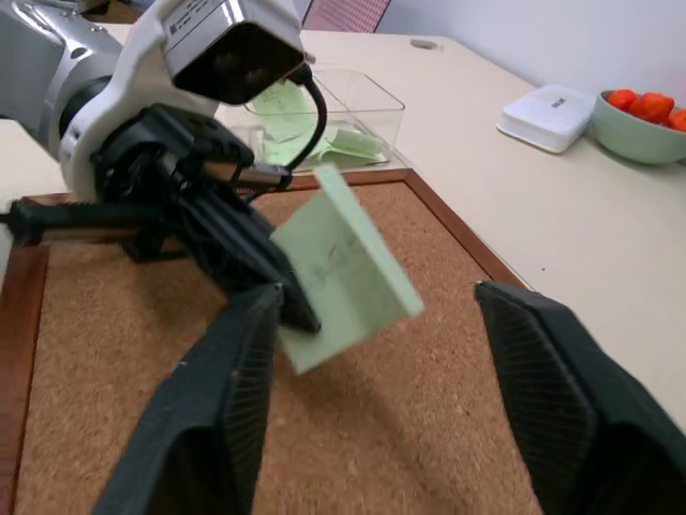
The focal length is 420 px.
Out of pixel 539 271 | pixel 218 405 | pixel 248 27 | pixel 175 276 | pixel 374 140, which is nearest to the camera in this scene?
pixel 218 405

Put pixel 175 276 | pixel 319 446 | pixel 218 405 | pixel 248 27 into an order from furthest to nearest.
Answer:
pixel 175 276, pixel 319 446, pixel 248 27, pixel 218 405

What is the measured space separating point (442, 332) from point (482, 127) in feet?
1.152

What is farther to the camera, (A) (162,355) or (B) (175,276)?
(B) (175,276)

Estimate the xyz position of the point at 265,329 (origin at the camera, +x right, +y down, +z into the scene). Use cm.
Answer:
(-1.5, 1.5, 8.6)

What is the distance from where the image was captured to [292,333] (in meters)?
0.156

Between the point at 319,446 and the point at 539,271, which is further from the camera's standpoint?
the point at 539,271

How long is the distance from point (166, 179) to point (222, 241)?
0.033m

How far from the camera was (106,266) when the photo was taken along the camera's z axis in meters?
0.234

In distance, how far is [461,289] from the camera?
0.878 ft

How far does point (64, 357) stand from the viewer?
0.188 m

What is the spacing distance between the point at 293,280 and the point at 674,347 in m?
0.263

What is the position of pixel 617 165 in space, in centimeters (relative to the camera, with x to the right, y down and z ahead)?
(32.1, -10.6, 47.8)

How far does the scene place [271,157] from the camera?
13.81 inches

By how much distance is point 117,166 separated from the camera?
6.27 inches

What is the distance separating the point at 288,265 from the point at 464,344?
0.413 feet

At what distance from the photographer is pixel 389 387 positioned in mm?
204

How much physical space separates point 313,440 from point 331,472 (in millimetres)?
15

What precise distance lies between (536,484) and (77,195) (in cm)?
18.6

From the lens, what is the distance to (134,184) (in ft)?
0.525

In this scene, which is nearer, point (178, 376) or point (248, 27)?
point (178, 376)

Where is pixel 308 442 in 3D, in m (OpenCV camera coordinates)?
(-0.013, 0.078, 0.177)

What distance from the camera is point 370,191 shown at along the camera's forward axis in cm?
34.0
